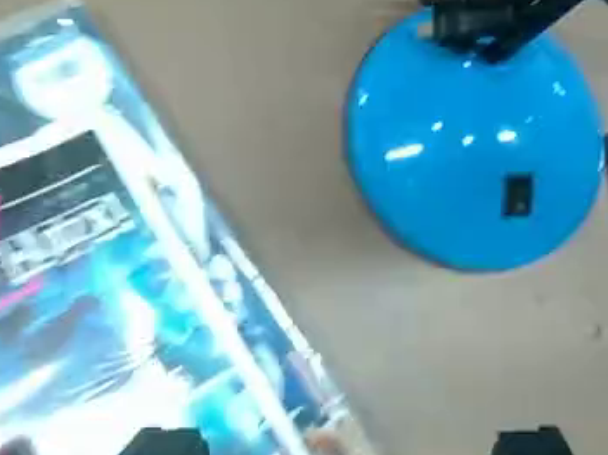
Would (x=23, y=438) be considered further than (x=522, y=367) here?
No

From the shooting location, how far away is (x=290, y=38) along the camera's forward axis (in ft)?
1.078

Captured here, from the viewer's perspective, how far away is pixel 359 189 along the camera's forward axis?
0.324 meters

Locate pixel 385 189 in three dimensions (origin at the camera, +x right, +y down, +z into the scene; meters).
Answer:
(0.039, -0.018, 0.319)

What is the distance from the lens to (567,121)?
340 mm

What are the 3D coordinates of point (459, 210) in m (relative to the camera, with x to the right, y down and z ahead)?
(0.077, -0.009, 0.326)

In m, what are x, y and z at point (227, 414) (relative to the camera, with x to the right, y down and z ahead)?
(-0.031, 0.079, 0.287)

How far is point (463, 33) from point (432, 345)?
0.146 metres

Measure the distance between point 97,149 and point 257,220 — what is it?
7.4cm

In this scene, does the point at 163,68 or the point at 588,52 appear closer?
the point at 163,68

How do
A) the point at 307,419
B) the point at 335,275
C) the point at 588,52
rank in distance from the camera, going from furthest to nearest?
1. the point at 588,52
2. the point at 335,275
3. the point at 307,419

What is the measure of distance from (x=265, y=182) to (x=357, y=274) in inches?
2.39

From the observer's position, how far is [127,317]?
28.3 cm

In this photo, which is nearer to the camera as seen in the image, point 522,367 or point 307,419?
point 307,419

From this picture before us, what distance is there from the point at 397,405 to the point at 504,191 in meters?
0.113

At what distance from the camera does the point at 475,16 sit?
0.911 feet

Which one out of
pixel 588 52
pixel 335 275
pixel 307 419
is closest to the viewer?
pixel 307 419

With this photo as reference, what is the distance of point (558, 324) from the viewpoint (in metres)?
0.333

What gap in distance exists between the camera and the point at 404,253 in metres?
0.324

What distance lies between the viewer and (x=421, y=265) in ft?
1.065

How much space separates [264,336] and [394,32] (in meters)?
0.160

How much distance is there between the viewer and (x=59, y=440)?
263 mm

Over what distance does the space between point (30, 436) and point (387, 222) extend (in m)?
0.170
